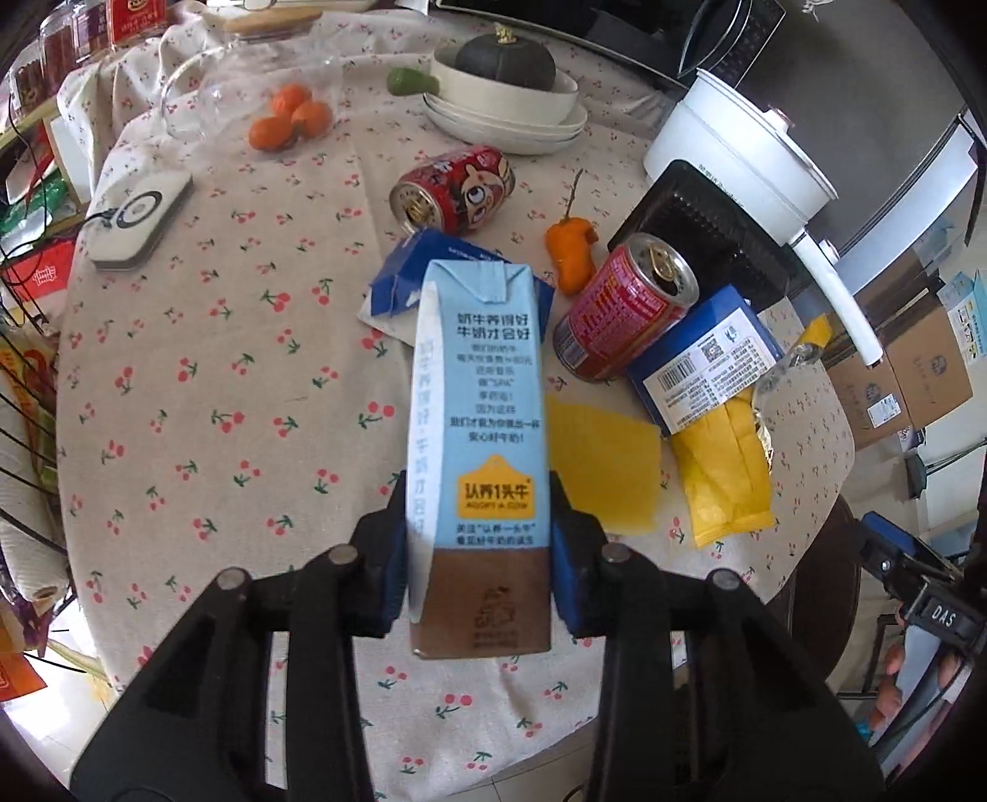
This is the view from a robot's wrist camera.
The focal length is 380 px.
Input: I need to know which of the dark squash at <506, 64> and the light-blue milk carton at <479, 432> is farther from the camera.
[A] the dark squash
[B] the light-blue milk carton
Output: [A] the dark squash
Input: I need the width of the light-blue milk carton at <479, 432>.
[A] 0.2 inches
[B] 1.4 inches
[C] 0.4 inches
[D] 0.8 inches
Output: [B] 1.4 inches
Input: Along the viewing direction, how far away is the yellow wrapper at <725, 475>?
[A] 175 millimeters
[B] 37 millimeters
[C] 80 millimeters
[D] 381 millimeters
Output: [A] 175 millimeters
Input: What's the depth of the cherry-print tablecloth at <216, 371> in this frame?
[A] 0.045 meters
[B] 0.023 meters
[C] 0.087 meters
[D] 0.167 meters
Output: [D] 0.167 meters
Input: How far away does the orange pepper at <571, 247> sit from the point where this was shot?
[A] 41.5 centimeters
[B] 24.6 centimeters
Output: [B] 24.6 centimeters
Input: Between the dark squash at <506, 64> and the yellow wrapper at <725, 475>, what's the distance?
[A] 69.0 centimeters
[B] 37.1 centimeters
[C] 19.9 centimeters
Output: [B] 37.1 centimeters
